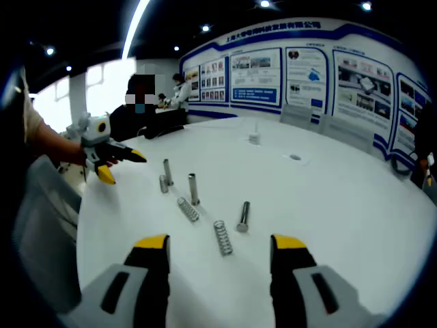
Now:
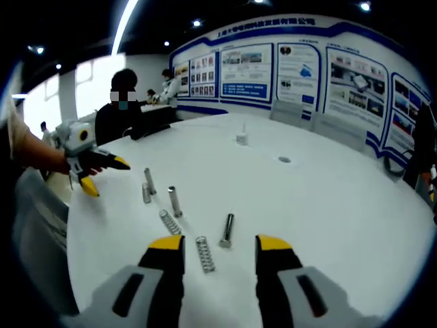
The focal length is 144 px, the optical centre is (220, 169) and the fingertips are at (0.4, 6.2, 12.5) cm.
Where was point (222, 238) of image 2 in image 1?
[240, 223]
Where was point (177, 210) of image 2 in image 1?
[195, 198]
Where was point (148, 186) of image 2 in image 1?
[166, 177]
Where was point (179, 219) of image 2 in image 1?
[197, 206]
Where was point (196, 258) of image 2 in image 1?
[214, 242]
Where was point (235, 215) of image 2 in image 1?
[250, 203]
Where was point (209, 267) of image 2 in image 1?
[227, 250]
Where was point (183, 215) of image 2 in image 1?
[200, 203]
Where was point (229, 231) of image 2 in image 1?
[245, 217]
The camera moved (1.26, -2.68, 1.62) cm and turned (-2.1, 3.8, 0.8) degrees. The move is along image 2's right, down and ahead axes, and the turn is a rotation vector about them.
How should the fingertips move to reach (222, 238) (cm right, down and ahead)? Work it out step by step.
In image 1: (240, 223)
Lens distortion: too large to triangulate
Estimated depth: about 17.8 cm
Right of the camera: about 0.3 cm
Down from the camera: about 9.3 cm
From the fingertips = (right, down, depth) - fingertips = (0.3, 9.3, 17.8) - (0.4, 6.2, 12.5) = (-0.1, 3.1, 5.3) cm
Between the fingers? no
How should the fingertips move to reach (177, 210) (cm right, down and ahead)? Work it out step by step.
In image 1: (195, 198)
Lens distortion: too large to triangulate
Estimated depth: about 22.2 cm
Right of the camera: about -7.1 cm
Down from the camera: about 6.8 cm
From the fingertips = (right, down, depth) - fingertips = (-7.1, 6.8, 22.2) - (0.4, 6.2, 12.5) = (-7.5, 0.6, 9.7) cm
Between the fingers? no
